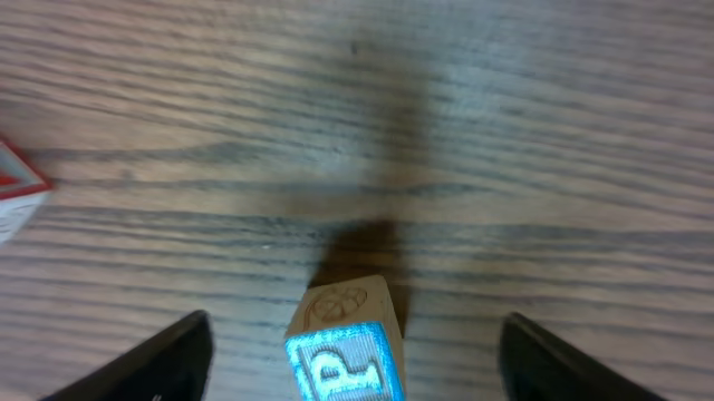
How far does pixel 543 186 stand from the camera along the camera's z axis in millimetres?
114

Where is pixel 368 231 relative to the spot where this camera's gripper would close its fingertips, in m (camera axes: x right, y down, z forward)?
(0.005, -0.024, 0.028)

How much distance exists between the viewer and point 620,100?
10.6 centimetres

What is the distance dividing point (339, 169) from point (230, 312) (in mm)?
69

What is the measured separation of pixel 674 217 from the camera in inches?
4.39

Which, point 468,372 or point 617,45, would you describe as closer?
point 617,45

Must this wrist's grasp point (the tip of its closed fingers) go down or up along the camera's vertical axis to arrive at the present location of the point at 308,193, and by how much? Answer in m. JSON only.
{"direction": "up", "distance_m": 0.037}

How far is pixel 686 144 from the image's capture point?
10.7cm

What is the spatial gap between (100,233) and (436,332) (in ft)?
0.421

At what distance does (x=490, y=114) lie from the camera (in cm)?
11.0

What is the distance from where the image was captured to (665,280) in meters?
0.116

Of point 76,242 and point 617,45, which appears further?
point 76,242

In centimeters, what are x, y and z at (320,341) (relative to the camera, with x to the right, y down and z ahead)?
(-0.9, 3.9, 9.8)

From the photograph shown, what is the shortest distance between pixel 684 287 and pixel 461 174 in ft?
0.268

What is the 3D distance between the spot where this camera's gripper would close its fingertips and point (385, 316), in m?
0.013

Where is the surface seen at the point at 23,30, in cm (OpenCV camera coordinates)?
(-10.9, -5.6, 11.9)

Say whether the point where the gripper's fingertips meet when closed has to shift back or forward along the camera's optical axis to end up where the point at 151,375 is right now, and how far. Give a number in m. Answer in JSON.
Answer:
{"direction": "back", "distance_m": 0.027}

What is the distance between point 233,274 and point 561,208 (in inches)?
4.49

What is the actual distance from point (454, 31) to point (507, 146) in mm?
38

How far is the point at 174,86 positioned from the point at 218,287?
0.237 feet

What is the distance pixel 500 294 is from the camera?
0.404ft

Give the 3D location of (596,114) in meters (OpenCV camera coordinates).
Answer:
(0.073, -0.025, 0.107)

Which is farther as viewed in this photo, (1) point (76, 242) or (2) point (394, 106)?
(1) point (76, 242)

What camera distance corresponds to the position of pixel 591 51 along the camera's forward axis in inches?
4.09

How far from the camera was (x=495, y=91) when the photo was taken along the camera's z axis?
10.9 cm
